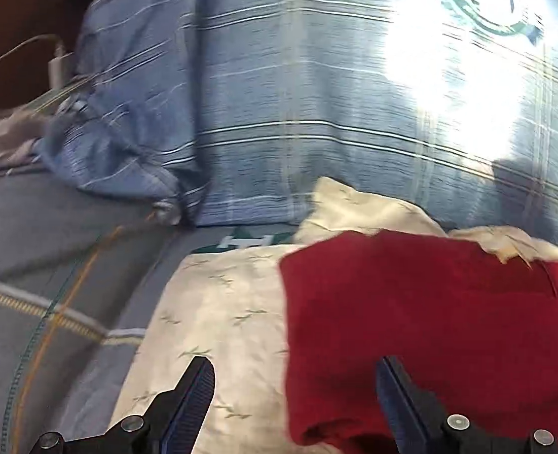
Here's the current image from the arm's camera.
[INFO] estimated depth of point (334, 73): 30.9 cm.
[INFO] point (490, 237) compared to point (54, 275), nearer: Point (54, 275).
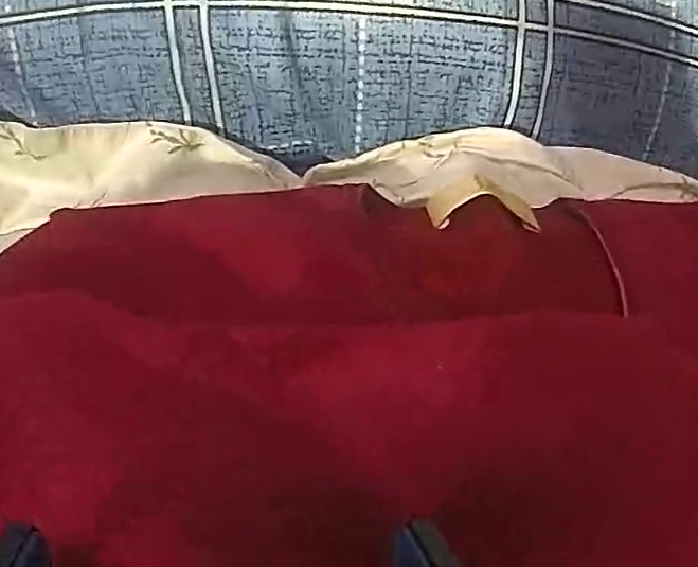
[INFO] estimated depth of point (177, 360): 15.1 cm.
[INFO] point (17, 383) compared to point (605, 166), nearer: Point (17, 383).
